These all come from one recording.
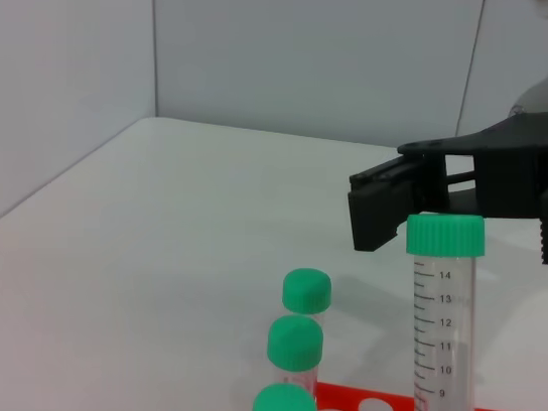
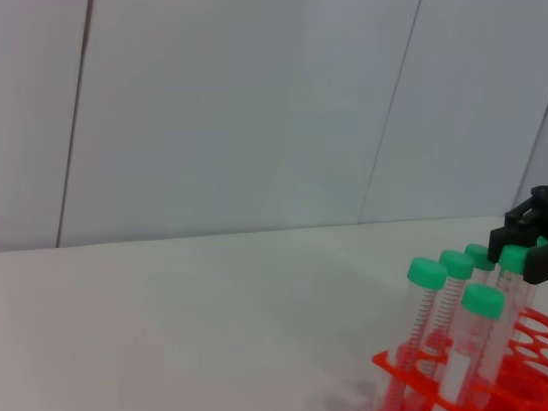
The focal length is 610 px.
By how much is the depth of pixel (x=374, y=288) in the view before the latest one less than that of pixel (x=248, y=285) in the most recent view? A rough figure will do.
80 millimeters
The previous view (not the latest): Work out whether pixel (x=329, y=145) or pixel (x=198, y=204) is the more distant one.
pixel (x=329, y=145)
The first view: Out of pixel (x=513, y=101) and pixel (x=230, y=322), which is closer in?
pixel (x=230, y=322)
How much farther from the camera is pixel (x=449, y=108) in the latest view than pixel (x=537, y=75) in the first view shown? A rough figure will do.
107 millimeters
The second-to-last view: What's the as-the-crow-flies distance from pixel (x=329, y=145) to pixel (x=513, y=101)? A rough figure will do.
220 millimeters
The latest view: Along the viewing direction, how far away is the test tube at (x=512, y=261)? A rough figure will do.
365 millimeters
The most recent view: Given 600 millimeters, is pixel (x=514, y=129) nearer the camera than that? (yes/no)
no
